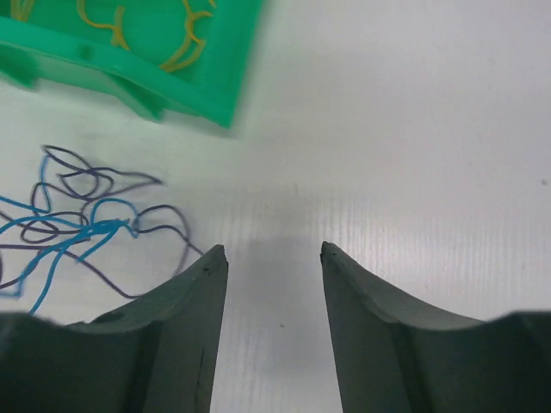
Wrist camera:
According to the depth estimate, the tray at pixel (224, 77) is eighteen centimetres from the camera.
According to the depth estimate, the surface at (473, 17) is twenty-two centimetres from the camera.
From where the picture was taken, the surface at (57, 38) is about fourteen centimetres away.
